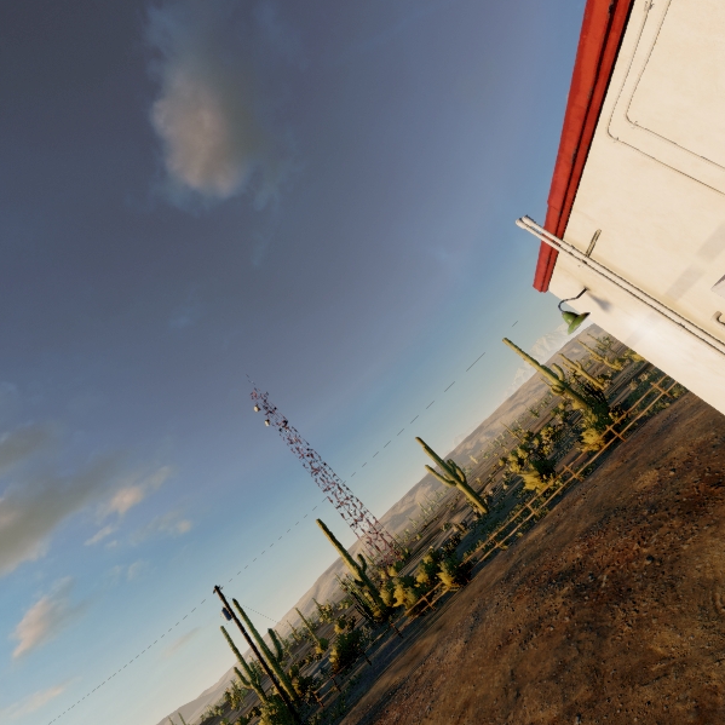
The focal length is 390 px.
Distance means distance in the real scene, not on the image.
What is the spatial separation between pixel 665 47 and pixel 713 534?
781cm

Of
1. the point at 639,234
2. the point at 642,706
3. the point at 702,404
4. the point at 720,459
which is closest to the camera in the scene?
the point at 639,234

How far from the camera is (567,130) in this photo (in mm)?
3555

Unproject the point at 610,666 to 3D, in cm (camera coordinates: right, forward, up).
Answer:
(394, 610, -482)

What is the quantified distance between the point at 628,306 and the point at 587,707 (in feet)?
19.7

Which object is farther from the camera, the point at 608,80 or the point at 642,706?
the point at 642,706

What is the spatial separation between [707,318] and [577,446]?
75.4 ft

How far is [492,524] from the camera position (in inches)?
1089

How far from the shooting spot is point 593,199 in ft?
13.8

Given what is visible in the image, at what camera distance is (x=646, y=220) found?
389 cm

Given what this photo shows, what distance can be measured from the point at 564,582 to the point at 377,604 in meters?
25.4

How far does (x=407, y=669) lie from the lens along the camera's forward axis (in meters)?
15.1

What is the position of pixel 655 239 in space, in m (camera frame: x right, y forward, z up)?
(2.99, 4.02, 1.25)

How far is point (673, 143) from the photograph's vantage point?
298cm

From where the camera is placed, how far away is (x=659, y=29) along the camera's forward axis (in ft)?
7.95

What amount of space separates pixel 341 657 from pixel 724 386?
27.9m

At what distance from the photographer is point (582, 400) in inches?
1386

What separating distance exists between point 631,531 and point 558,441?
3278 centimetres

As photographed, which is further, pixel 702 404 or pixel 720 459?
pixel 702 404

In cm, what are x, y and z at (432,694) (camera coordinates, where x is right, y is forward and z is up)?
(200, 1081, -940)

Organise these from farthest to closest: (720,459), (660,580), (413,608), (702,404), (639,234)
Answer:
(413,608)
(702,404)
(720,459)
(660,580)
(639,234)

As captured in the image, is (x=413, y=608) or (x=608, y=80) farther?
(x=413, y=608)

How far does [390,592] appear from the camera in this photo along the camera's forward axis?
2972 cm
